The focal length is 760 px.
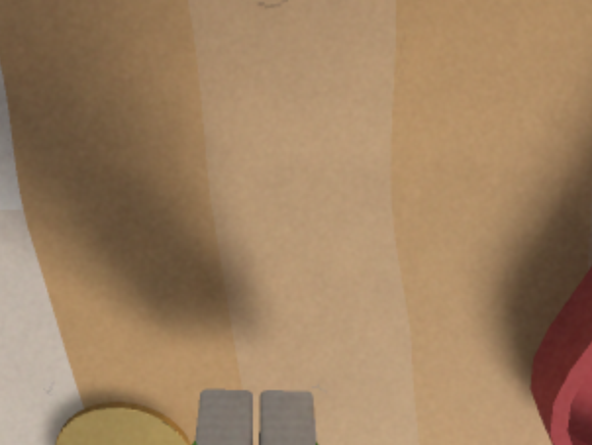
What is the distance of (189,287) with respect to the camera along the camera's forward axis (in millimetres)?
121

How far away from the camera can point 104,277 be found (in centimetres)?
12.0

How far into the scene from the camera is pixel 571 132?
111 mm

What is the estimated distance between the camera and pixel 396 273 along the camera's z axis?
0.120 metres

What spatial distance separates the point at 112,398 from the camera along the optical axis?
130 mm

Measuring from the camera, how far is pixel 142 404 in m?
0.131

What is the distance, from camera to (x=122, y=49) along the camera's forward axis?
10.5cm

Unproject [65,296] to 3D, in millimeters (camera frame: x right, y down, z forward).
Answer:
(-37, 12, 121)

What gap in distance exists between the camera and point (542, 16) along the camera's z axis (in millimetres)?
104

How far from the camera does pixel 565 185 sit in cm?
11.4
